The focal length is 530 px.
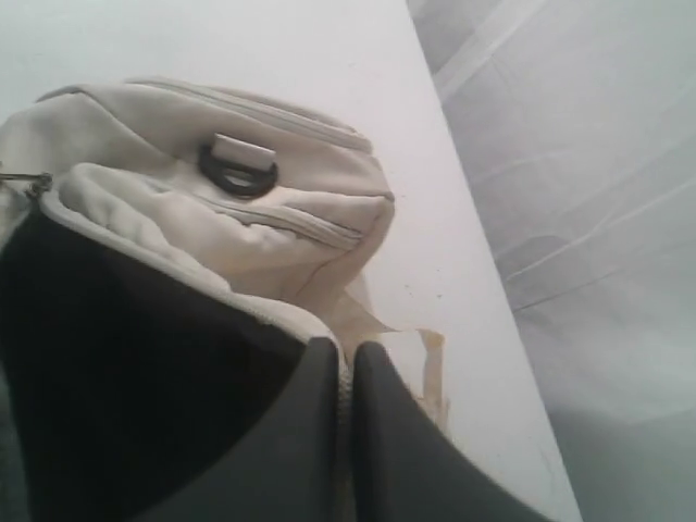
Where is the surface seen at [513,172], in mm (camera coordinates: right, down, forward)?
(251, -100, 804)

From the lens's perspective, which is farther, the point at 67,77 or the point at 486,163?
the point at 486,163

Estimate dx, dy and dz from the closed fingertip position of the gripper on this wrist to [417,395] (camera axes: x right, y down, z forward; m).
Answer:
(0.072, 0.125, 0.418)

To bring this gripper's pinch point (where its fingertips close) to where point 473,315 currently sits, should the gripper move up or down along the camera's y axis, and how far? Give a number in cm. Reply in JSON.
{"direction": "down", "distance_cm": 6.1}

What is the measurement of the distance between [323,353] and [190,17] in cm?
59.7

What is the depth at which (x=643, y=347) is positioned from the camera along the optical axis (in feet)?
2.064

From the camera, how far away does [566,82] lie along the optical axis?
731 millimetres

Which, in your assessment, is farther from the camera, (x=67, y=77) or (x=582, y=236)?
(x=582, y=236)

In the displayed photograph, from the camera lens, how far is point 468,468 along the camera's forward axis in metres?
0.074

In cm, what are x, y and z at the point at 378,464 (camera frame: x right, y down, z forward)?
(0.4, 3.0, 7.2)

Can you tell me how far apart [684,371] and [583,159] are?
28.1 cm

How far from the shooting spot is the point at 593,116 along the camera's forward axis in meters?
0.694

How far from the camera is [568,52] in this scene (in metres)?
0.728

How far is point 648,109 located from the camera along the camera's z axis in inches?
24.90

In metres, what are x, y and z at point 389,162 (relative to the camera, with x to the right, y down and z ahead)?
(0.056, -0.098, 0.688)

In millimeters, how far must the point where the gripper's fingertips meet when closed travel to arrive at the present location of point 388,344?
438

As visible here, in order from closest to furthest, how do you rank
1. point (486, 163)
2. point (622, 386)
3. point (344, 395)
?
point (344, 395)
point (622, 386)
point (486, 163)

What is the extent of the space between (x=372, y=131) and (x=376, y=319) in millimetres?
265

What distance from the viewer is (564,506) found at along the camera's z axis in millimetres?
589

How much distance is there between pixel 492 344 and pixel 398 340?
0.145 metres

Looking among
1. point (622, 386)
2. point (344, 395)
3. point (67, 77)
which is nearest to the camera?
point (344, 395)

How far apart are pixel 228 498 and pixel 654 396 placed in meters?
0.674

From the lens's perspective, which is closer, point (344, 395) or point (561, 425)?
point (344, 395)

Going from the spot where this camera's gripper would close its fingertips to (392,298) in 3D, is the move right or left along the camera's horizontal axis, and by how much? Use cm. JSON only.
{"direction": "right", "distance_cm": 5.1}

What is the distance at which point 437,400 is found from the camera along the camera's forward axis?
0.550 m

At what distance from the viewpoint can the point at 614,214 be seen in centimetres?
66.7

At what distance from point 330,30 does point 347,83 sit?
8.8 cm
